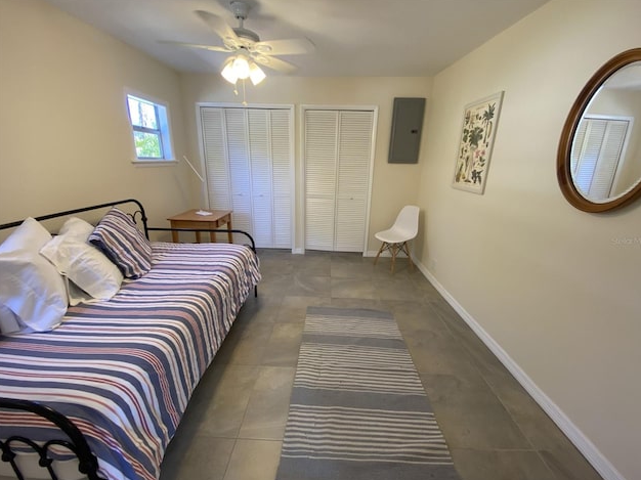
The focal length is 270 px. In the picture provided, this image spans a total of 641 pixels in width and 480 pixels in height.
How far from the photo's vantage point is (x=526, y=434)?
147cm

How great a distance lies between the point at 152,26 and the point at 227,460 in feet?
10.1

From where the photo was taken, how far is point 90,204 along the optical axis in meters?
2.27

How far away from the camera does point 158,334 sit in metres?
1.28

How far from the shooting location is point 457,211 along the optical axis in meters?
2.74

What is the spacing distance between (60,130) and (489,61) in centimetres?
345

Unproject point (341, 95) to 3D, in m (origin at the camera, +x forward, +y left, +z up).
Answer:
(3.53, -0.28, 1.91)

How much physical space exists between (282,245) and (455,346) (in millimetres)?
2791

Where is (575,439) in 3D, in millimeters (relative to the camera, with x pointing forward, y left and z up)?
(1420, -1379, -1078)

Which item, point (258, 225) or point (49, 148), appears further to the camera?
point (258, 225)

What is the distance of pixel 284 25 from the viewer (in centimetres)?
207

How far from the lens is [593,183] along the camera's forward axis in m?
1.37

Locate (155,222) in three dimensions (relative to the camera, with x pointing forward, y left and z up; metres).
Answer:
(3.13, 1.94, 0.20)

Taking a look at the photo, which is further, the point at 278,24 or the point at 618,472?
the point at 278,24

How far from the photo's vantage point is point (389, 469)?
1288 millimetres

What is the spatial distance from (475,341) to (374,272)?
59.0 inches

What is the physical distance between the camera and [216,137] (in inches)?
146

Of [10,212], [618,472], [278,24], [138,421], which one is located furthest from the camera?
[278,24]

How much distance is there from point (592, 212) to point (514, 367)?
1.18m

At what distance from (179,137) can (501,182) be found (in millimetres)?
3727

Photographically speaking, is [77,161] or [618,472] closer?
[618,472]

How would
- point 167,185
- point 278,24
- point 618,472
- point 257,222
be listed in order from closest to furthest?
point 618,472 → point 278,24 → point 167,185 → point 257,222

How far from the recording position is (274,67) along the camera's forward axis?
2.27m
